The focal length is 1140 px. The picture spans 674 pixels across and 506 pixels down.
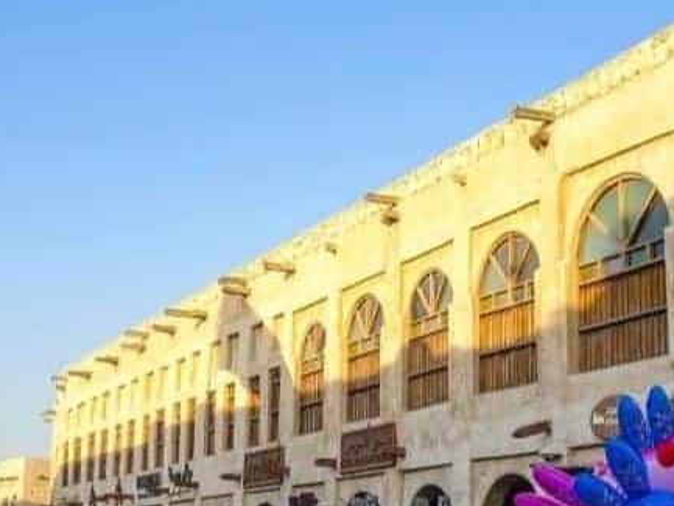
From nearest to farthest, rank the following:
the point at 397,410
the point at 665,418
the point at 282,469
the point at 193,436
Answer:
the point at 665,418, the point at 397,410, the point at 282,469, the point at 193,436

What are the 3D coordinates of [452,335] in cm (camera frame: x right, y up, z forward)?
(198, -143, 1957)

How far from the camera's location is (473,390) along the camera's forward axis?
61.8 ft

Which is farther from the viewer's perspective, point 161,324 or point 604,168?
point 161,324

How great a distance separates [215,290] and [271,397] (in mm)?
4860

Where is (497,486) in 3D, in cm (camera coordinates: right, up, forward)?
(258, -375, 1813)

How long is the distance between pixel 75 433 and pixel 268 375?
57.0ft

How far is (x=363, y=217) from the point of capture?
2335 centimetres

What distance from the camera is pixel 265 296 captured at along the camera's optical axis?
1067 inches

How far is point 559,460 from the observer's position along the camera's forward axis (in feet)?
54.2

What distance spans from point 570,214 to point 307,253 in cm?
898

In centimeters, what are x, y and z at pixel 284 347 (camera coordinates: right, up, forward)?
(-120, -216, 2571)

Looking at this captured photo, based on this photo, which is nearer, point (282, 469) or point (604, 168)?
point (604, 168)

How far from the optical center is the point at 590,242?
17.1 m

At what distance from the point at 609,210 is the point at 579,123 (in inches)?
57.3

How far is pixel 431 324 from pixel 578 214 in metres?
4.26

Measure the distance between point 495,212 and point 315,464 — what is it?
7145 mm

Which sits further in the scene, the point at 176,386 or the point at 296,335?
the point at 176,386

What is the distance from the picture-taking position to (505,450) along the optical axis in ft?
58.1

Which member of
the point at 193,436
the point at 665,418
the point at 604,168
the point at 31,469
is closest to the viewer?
the point at 665,418

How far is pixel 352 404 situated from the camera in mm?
22832

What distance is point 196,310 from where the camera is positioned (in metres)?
31.4

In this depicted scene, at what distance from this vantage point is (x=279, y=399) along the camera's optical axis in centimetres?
2605
